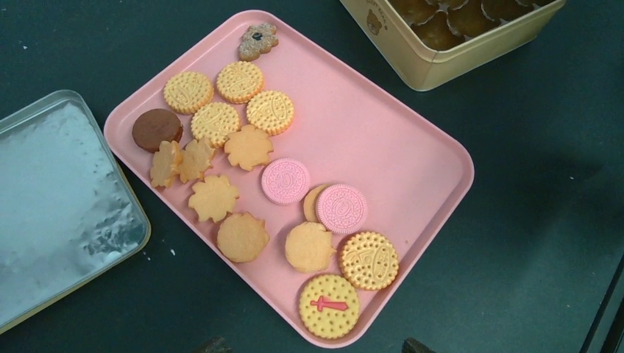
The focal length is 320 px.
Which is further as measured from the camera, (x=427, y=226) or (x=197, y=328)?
(x=427, y=226)

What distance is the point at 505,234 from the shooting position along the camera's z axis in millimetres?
283

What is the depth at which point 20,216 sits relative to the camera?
0.917 ft

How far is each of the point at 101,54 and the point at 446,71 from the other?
1.207 feet

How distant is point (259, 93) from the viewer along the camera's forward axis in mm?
317

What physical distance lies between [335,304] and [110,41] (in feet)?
1.207

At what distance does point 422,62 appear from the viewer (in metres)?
0.301

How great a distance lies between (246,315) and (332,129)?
0.183 m

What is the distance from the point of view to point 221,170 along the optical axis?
0.297 metres

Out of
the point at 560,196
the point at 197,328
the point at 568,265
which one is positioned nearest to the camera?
the point at 197,328

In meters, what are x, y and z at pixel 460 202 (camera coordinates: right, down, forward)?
(0.134, 0.022, 0.293)

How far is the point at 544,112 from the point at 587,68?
0.085 meters

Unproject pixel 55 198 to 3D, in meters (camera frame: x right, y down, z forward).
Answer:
(-0.233, 0.017, 0.285)

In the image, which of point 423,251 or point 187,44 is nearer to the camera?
point 423,251

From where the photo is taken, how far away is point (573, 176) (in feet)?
0.995

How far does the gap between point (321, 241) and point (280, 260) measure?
0.039 meters

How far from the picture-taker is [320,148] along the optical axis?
1.008 ft

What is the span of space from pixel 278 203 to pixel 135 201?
12.5cm

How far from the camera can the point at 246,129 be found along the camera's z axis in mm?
297

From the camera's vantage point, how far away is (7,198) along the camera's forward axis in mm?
285

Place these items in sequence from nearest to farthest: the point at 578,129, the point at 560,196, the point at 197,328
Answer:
the point at 197,328, the point at 560,196, the point at 578,129

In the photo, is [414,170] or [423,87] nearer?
[414,170]

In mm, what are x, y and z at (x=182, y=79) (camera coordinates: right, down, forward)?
(-133, -100, 322)
